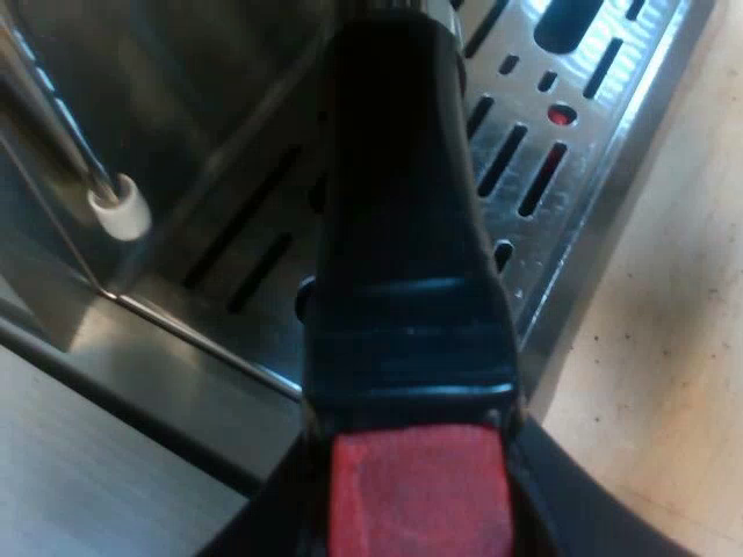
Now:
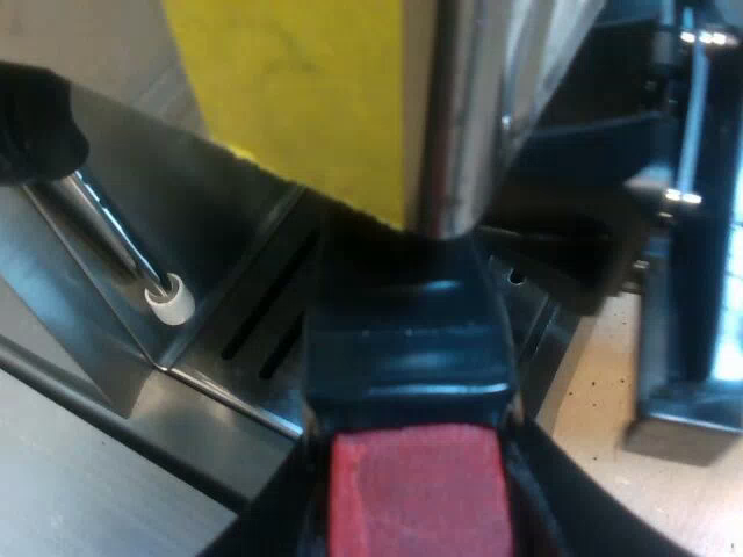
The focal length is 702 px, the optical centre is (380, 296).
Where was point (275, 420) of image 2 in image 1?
[246, 361]
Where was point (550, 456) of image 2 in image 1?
on the gripper
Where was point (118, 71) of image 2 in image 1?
out of view
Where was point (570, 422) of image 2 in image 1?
[572, 379]
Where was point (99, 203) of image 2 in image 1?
[32, 63]
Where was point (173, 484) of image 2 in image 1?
[121, 432]
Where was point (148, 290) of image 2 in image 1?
[92, 193]
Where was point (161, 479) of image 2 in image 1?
[106, 426]
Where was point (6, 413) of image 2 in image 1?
out of view
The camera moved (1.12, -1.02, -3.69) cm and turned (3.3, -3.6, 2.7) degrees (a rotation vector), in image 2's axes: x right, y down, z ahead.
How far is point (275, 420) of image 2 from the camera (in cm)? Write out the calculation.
Same point in image 1: (246, 361)
Lens distortion: small
Corrected for the turn = (246, 361) rotated by (-3.3, 3.6, -2.7) degrees = (295, 406)
Parallax in x = 295 - 275 = 20 px
Pixels from centre = 295 - 380 = -85 px
Depth = (focal length · move right - pixels from centre · move ahead) / parallax = (702 · 1.12 - (-85) · (-3.69)) / 20 = (786.24 - 313.65) / 20 = 472.59 / 20 = 23.6 cm
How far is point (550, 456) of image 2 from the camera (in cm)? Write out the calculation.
Same point in image 1: it moves with the camera, so can't triangulate
Depth ≈ 9.5 cm
